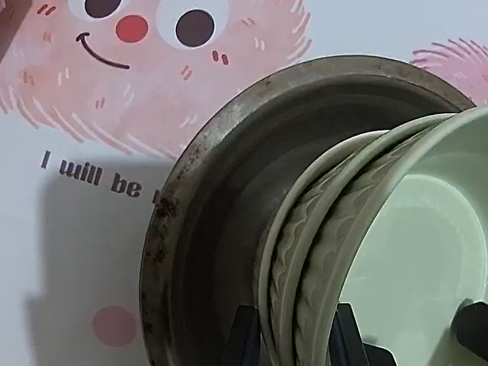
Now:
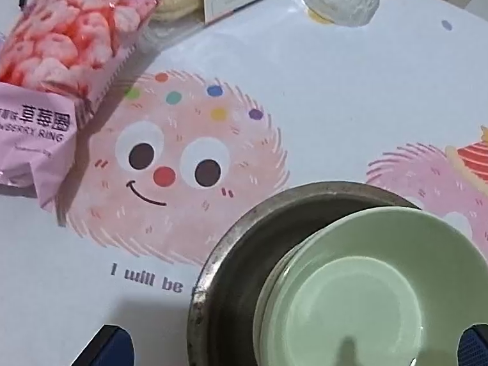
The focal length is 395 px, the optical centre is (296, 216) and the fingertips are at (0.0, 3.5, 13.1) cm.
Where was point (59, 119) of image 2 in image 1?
out of view
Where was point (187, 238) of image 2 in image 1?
[154, 118]
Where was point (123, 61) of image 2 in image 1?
out of view
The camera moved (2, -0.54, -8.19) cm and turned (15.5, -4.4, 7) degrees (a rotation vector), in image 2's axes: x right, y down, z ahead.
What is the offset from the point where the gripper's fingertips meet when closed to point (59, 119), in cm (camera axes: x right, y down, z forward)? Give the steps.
Match in image 1: out of view, so can't triangulate
Estimated depth ≈ 20.4 cm
Right of the camera ≈ -14.4 cm
Down from the camera ≈ -5.8 cm
From the fingertips = (right, down, depth) − fingertips = (-14.4, -5.8, 20.4) − (0.0, 3.5, 13.1) = (-14.4, -9.3, 7.3) cm
Is that point where the fingertips would close? no
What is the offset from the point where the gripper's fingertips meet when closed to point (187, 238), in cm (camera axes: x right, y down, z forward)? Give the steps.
Match in image 1: (154, 118)
Lens distortion: too large to triangulate
Estimated depth ≈ 26.0 cm
Right of the camera ≈ -7.4 cm
Down from the camera ≈ 1.6 cm
From the fingertips = (right, down, depth) − fingertips = (-7.4, 1.6, 26.0) − (0.0, 3.5, 13.1) = (-7.4, -1.9, 12.9) cm
Is that point where the fingertips would close? no
